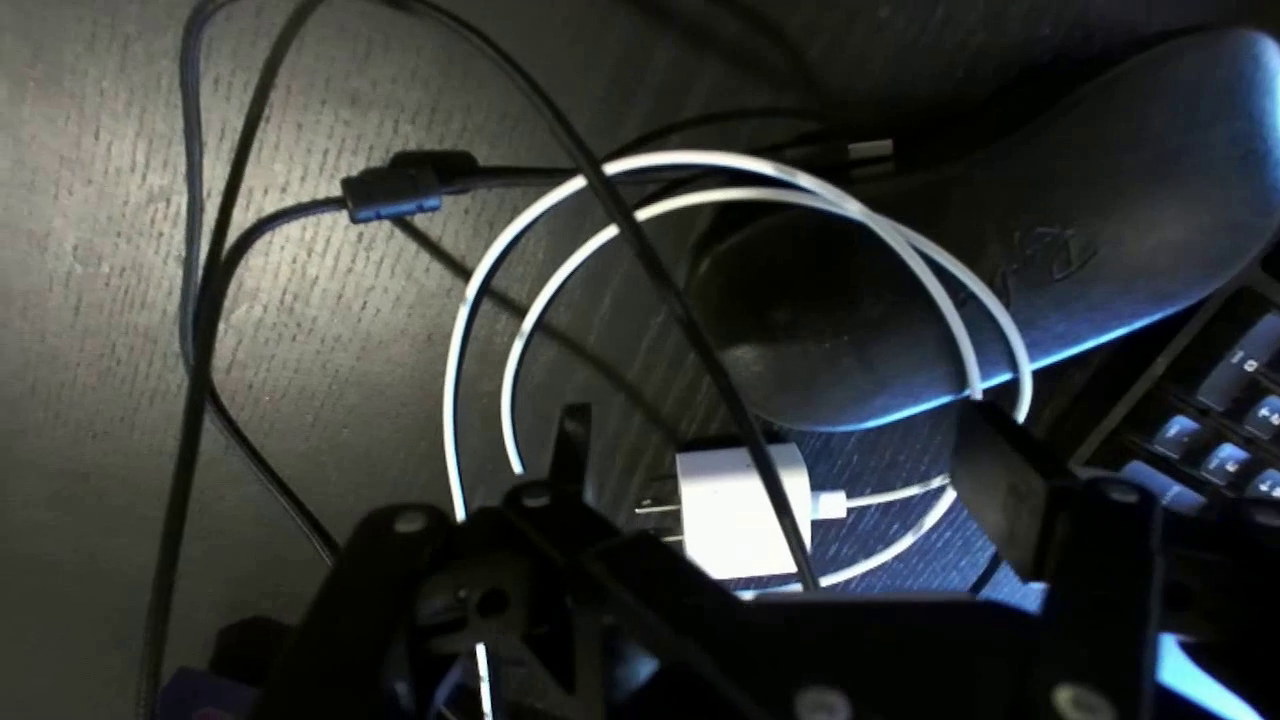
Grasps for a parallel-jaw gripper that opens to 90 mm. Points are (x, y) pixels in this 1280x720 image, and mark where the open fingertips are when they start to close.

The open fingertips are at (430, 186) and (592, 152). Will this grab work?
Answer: No

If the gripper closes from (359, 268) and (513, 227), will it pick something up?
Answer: No

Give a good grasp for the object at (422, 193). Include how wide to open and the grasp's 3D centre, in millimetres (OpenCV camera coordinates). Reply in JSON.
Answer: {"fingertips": [[421, 121], [442, 241]], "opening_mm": 35, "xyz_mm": [-63, -53, 218]}

